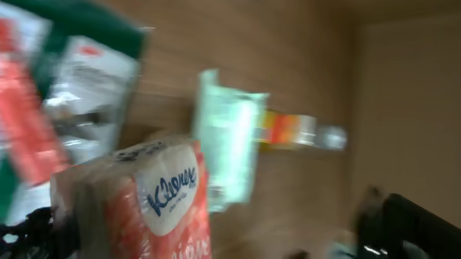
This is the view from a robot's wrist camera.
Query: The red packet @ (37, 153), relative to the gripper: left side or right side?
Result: Left, no doubt.
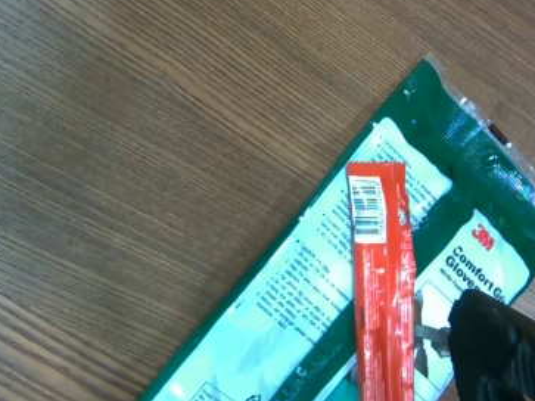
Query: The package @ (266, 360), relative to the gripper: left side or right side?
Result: Right, no doubt.
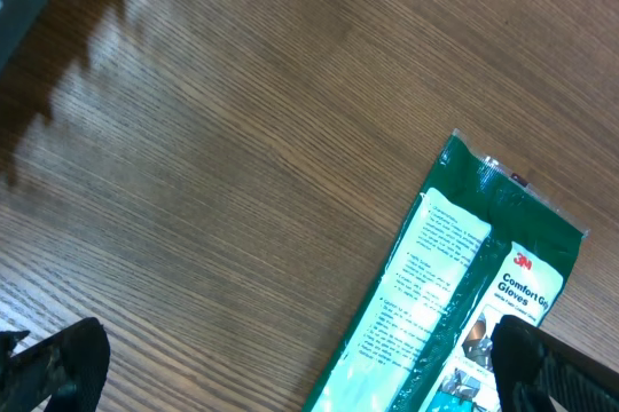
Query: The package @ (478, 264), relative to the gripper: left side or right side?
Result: Right, no doubt.
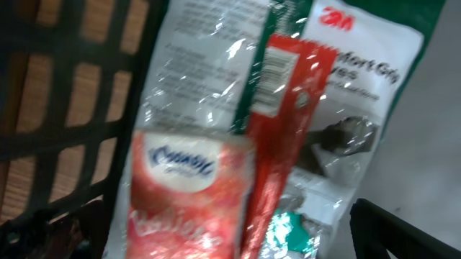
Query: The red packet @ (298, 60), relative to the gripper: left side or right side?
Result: Right, no doubt.
